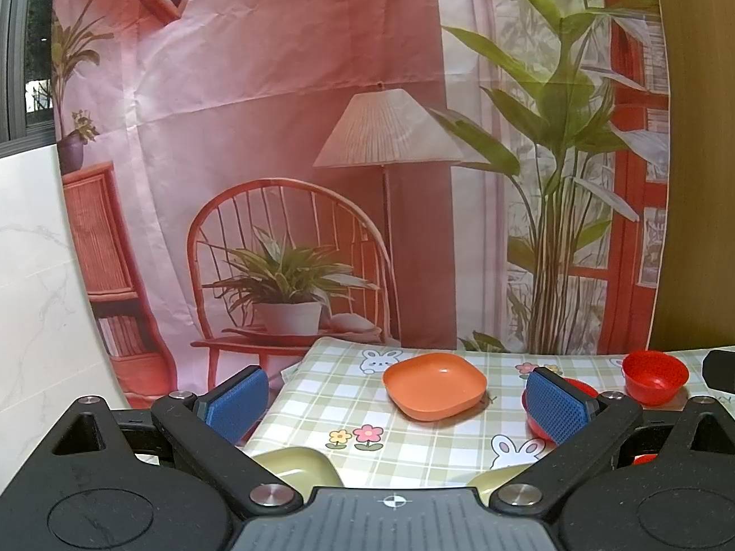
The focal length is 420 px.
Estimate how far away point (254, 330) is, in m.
0.853
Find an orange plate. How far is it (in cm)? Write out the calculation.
Position in the image: (432, 387)
Opposite edges: (392, 399), (480, 371)
Span in the image = √((480 - 392)² + (399 - 371)²) = 92 px
True span ≈ 14.6 cm
Depth = focal length × true span / span in the image = 420 × 14.6 / 92 = 66.7 cm
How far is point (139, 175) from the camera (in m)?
0.701
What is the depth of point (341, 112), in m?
0.640
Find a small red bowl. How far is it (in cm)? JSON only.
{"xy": [645, 369], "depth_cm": 60.5}
